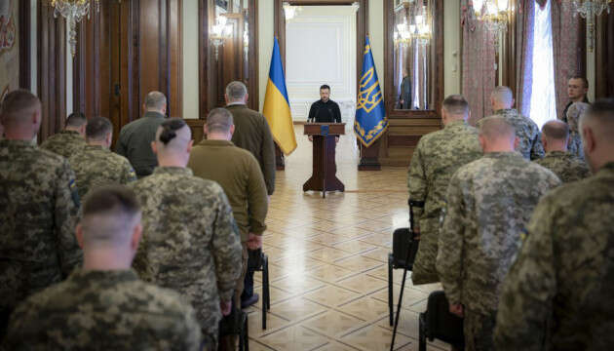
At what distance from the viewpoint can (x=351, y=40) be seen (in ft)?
66.0

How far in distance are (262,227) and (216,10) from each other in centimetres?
879

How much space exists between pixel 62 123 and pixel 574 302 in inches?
211

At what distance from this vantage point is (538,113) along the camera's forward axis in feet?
24.8

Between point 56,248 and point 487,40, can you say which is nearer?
point 56,248

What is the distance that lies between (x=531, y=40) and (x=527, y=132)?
3956mm

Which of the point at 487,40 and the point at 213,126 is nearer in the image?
the point at 213,126

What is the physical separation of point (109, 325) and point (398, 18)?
11631mm

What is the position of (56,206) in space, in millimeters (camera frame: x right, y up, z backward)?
(-1006, -123, -2393)

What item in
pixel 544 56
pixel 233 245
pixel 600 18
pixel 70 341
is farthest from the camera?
pixel 544 56

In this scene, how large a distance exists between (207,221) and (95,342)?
981 millimetres

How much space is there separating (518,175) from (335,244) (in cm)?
351

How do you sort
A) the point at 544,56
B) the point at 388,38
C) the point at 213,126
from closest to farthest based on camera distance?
the point at 213,126, the point at 544,56, the point at 388,38

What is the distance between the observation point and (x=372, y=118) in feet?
38.4

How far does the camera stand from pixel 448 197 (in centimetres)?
255

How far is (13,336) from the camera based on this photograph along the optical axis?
51.1 inches

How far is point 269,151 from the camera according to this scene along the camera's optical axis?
434 cm

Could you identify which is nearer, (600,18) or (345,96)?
(600,18)

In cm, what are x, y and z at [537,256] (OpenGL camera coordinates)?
(61, -21, -158)

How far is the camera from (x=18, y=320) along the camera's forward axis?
1313 mm

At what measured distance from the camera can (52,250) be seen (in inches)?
94.8

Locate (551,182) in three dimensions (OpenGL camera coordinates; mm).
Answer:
(984, -29, -2406)

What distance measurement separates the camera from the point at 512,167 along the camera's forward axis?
244cm
